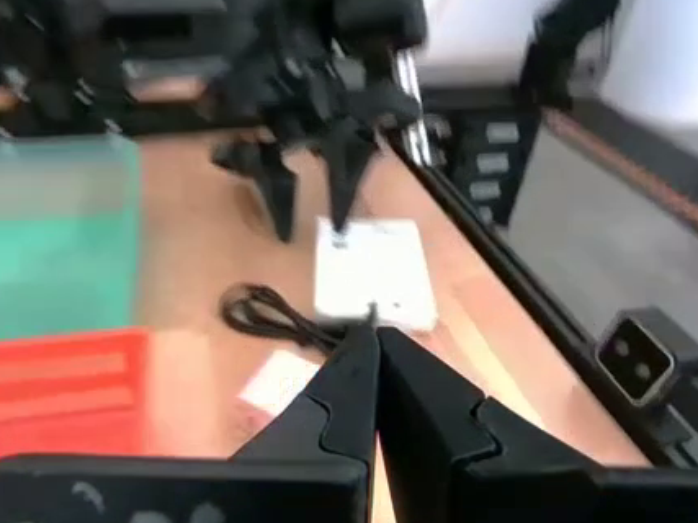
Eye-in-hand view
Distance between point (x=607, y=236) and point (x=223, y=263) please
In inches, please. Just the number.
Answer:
78.2
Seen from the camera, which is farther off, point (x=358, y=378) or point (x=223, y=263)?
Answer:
point (x=223, y=263)
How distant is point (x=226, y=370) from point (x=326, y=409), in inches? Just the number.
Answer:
11.0
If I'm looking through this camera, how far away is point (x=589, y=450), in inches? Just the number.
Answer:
12.5
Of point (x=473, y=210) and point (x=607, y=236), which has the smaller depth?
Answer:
point (x=473, y=210)
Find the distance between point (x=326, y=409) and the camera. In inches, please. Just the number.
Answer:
2.7
